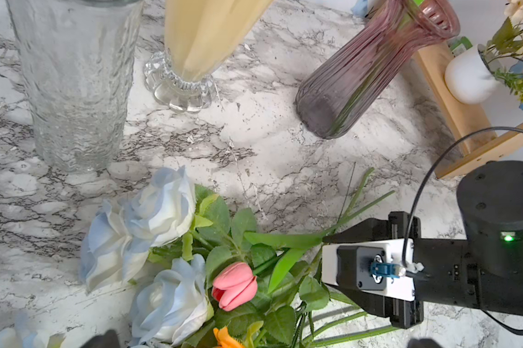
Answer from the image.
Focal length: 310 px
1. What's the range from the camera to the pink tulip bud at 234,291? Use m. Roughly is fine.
Around 0.26 metres.
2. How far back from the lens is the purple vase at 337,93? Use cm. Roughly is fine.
Around 41 centimetres.
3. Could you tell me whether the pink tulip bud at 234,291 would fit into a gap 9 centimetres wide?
Yes.
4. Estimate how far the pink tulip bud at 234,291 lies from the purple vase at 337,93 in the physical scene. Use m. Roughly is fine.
Around 0.28 metres.
